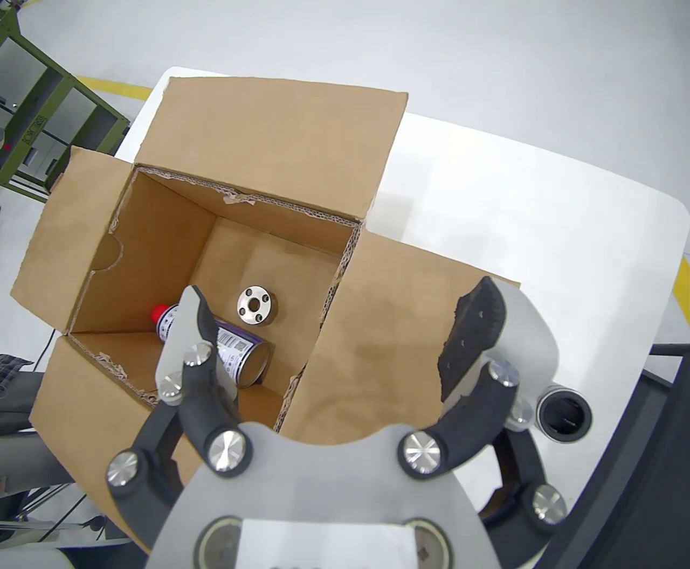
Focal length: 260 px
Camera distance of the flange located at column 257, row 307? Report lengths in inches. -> ~15.5 in
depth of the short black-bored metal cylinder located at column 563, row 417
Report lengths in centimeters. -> ~23.6 cm
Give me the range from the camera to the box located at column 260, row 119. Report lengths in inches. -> ~10.2 in
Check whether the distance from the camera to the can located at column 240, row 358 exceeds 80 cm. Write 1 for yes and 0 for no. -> 0
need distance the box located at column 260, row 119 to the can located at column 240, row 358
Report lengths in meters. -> ~0.277 m
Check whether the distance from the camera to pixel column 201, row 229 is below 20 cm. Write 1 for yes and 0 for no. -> 0
